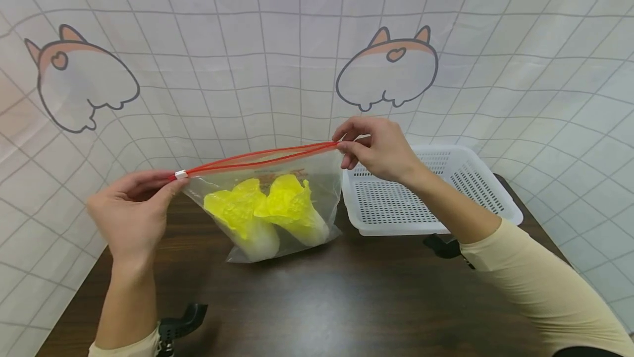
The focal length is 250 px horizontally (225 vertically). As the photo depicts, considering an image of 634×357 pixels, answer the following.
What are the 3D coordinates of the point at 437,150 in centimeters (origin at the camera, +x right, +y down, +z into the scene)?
(32.1, -8.5, 66.0)

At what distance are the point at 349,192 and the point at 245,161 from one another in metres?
0.249

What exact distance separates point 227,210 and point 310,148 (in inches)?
6.72

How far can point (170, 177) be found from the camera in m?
0.342

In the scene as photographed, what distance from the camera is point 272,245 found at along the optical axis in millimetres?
472

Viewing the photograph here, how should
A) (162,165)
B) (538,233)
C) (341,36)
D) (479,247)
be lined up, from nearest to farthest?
(479,247) → (341,36) → (538,233) → (162,165)

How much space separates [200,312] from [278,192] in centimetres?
22.7

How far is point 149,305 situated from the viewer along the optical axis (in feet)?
1.009

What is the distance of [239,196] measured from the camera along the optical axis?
0.383m

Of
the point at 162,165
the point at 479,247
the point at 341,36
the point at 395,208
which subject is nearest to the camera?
the point at 479,247

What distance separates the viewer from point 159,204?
31.5cm

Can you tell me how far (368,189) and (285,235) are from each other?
0.211 meters

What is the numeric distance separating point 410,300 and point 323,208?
25.1 centimetres

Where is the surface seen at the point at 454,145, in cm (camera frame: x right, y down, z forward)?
(35.9, -9.8, 64.6)

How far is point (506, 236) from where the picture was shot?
27.7cm

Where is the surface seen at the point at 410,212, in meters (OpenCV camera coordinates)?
(0.190, 0.078, 0.507)

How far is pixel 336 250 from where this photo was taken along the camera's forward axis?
542 mm

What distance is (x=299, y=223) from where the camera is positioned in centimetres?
42.7

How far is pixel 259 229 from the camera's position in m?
0.430

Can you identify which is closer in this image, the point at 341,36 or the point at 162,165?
the point at 341,36

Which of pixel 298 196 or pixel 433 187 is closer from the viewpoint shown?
pixel 433 187

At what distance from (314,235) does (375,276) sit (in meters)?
0.155
